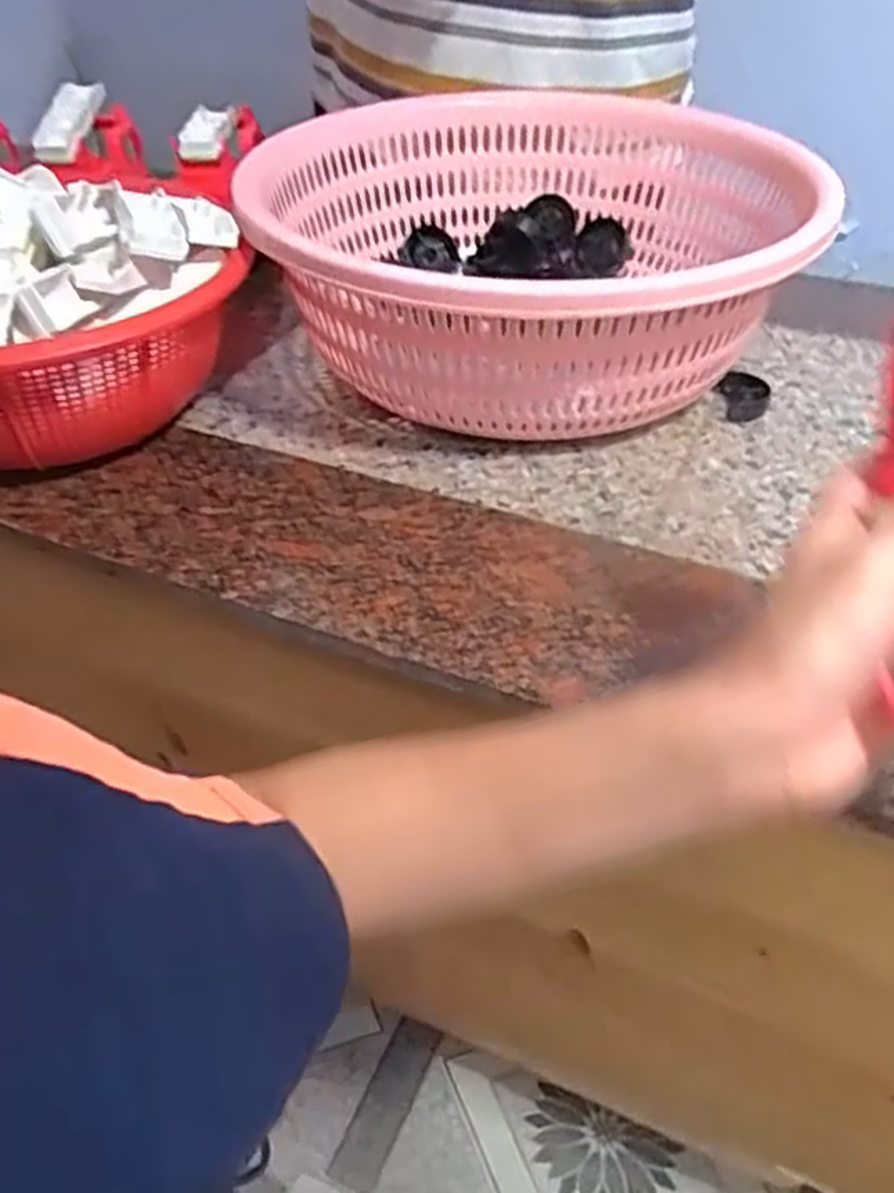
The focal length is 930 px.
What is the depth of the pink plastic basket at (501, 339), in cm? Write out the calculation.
Edges: (231, 209), (843, 209)
True size ≈ 43.6 cm
Size in pixels = 843 − 231 = 612 px
Distance = focal length × true size ÷ size in pixels = 930 × 43.6 ÷ 612 = 66.3 cm
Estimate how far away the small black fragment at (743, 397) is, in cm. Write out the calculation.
Edges: (714, 389), (770, 389)
True size ≈ 3.9 cm
Size in pixels = 770 − 714 = 56 px
Distance = focal length × true size ÷ size in pixels = 930 × 3.9 ÷ 56 = 64.8 cm
